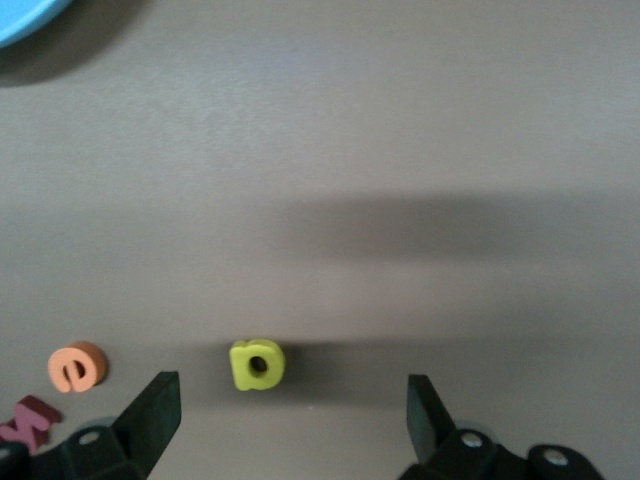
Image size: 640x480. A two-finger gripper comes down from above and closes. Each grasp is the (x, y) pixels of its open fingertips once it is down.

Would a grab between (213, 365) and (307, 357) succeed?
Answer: Yes

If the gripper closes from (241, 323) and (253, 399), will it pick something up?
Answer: Yes

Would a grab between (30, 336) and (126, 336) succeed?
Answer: No

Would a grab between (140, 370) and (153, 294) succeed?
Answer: No

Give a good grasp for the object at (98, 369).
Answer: [[50, 329], [110, 398]]

